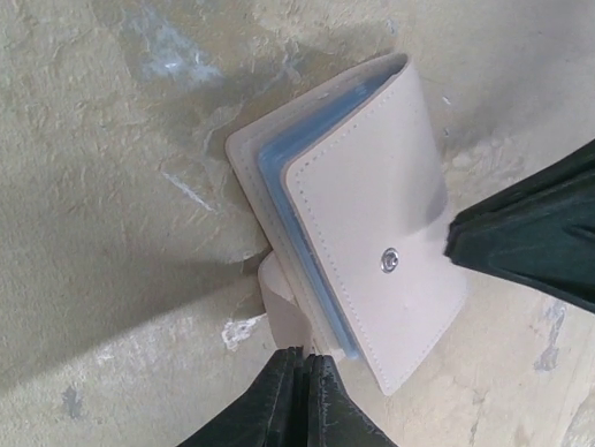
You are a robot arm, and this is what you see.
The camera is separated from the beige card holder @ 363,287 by 17 centimetres.
